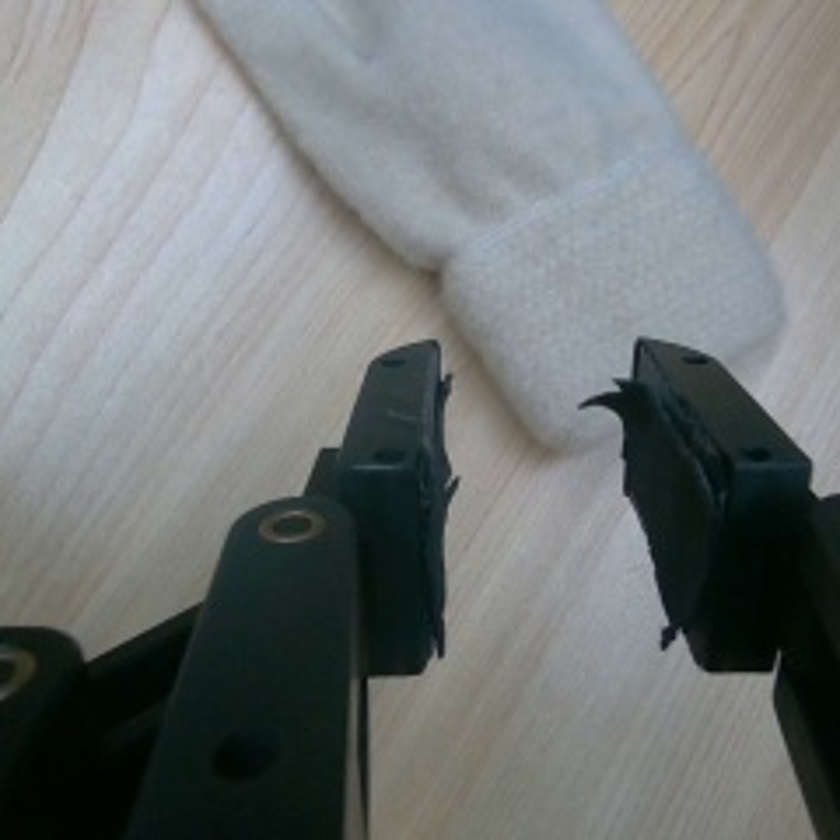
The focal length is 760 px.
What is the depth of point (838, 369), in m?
0.199
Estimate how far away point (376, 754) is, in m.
0.164
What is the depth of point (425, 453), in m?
0.085
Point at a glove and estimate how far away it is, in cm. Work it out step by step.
Pixel: (474, 113)
Endpoints: (389, 243), (643, 69)
Span in the image = √((643 − 389)² + (243 − 69)²) = 308 px
Physical span ≈ 7.3 cm
Depth = focal length × physical span / span in the image = 760 × 7.3 / 308 = 18.0 cm
